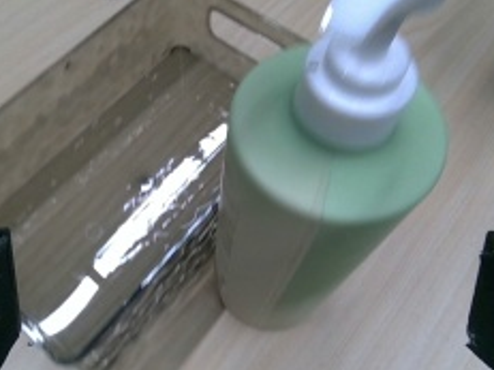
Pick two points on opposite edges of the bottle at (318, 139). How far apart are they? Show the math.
Real span ≈ 7.8 cm
Edge pixels: (229, 126), (442, 157)
Span in pixels = √((442 - 229)² + (157 - 126)²) = 215 px
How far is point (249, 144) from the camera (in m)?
0.169
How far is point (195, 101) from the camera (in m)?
0.398
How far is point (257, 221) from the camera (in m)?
0.186
